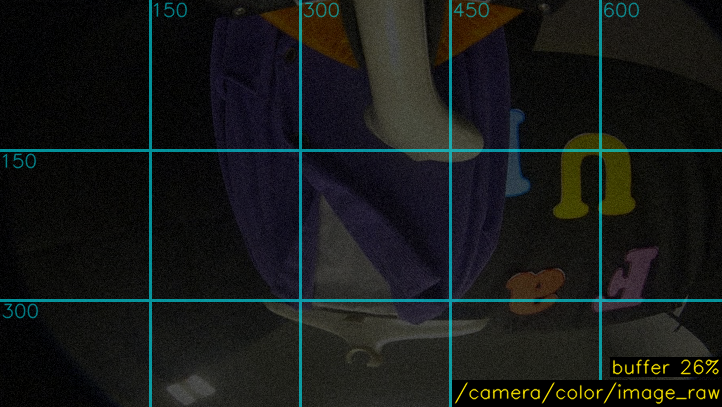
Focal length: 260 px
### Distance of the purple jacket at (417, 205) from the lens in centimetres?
27.7

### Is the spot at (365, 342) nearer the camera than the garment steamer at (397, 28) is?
nope

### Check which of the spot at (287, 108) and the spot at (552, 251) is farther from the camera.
spot at (552, 251)

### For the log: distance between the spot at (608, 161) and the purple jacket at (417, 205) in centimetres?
75.8

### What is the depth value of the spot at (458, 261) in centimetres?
28.5

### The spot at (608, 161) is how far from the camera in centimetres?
53.6

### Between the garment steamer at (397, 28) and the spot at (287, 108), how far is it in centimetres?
22.2

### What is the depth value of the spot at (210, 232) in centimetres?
74.2

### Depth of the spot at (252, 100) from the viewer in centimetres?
29.8

